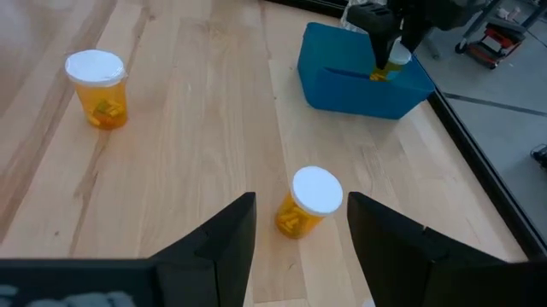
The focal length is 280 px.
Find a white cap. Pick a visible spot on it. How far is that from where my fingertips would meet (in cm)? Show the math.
Where the fingertips would meet: pixel (301, 201), depth ≈ 10.9 cm
White cap: pixel (316, 188), depth ≈ 23.0 cm
Ahead = object depth - fingertip depth = 23.0 - 10.9 = 12.1 cm
Right of the fingertips ≈ 2.4 cm
Down from the fingertips ≈ 1.0 cm
Total distance = sqrt(ahead^2 + right^2 + down^2) = sqrt(12.1^2 + 2.4^2 + 1.0^2) = 12.4 cm
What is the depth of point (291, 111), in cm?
38.1
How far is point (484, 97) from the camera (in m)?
2.515
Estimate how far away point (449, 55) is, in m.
2.910
